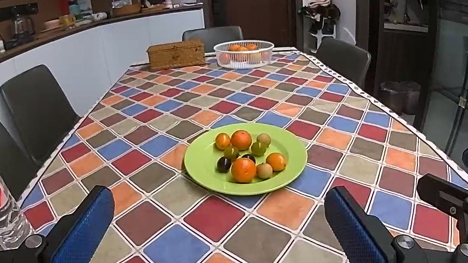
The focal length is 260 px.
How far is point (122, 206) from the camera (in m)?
0.38
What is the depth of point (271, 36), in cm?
257.9
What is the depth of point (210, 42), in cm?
144.1
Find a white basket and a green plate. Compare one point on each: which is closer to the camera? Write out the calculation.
White basket: at (251, 58), depth ≈ 98.6 cm
Green plate: at (202, 156), depth ≈ 47.1 cm
Compare the depths: 47.1 < 98.6
Answer: green plate
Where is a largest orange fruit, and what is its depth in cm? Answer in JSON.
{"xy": [241, 139], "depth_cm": 47.8}
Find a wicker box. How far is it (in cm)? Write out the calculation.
Location: (188, 52)
Edges: (149, 58), (203, 51)
Size in the image = √((203 - 149)² + (58 - 51)²) = 54 px
Actual size ≈ 24.4 cm
Distance = focal length × actual size / size in the image = 260 × 24.4 / 54 = 117.5 cm
